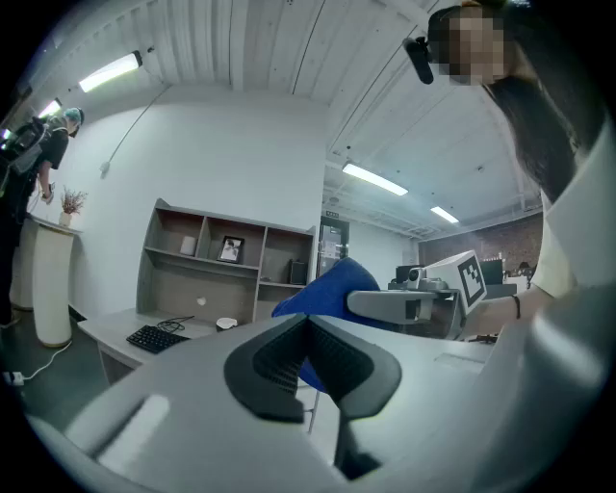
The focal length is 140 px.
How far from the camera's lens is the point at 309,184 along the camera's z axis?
3.321 ft

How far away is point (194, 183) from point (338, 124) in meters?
1.825

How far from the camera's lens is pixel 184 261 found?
0.651 meters

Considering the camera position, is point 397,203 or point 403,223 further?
point 403,223

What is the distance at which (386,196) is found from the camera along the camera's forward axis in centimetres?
296.9

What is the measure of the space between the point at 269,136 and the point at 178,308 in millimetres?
1354

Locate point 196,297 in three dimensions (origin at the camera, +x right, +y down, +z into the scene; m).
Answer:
(-0.608, 0.290, 0.659)

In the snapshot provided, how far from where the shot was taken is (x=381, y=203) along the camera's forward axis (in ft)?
10.678

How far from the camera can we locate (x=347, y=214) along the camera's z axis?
377.7 cm

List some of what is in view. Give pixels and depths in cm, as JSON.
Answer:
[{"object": "cloth", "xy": [322, 295], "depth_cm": 14.9}]

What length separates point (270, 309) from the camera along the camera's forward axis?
771 mm

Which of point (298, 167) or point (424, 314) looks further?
point (298, 167)

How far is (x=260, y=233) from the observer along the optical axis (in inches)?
32.31

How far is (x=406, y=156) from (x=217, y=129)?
2.510 m

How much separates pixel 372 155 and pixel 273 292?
234.3cm

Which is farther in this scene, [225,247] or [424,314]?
[225,247]

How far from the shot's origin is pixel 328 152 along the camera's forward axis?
2.067m

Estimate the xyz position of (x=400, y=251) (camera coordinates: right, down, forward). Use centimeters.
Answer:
(326.1, 25.6, 455.7)
